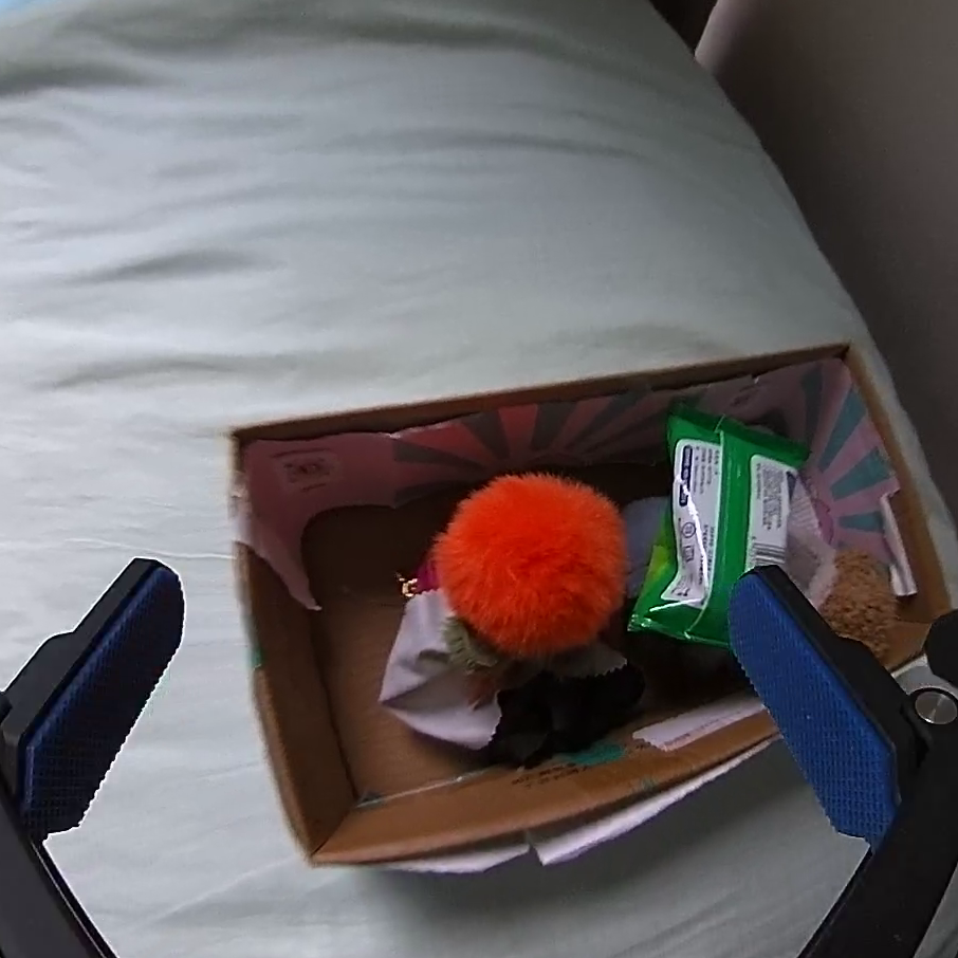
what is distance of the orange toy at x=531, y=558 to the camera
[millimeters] roughly 209mm
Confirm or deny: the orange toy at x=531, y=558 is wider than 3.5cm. yes
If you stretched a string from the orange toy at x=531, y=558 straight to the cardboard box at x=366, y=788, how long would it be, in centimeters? roughly 13.4cm
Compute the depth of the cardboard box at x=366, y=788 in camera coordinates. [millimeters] roughly 240mm
